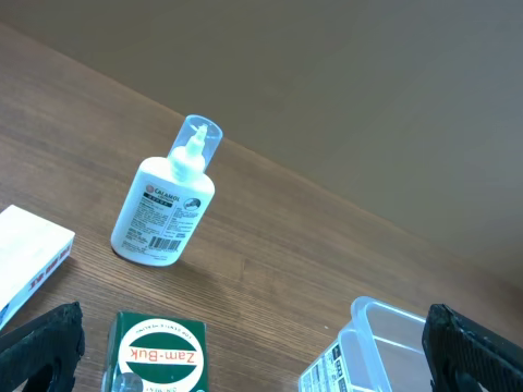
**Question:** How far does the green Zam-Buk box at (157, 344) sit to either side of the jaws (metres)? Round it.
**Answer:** Left: 0.07 metres.

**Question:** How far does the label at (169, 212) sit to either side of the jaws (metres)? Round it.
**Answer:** Left: 0.07 metres.

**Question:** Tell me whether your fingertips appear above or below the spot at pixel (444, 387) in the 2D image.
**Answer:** Above.

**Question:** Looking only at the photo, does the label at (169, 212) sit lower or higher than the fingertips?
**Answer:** Higher.

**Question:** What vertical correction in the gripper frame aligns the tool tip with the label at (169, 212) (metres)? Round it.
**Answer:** Down: 0.06 metres.

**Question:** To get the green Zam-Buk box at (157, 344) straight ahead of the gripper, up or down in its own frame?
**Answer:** Down.

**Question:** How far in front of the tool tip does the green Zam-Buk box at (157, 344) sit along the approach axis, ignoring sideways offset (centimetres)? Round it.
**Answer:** 10 centimetres.

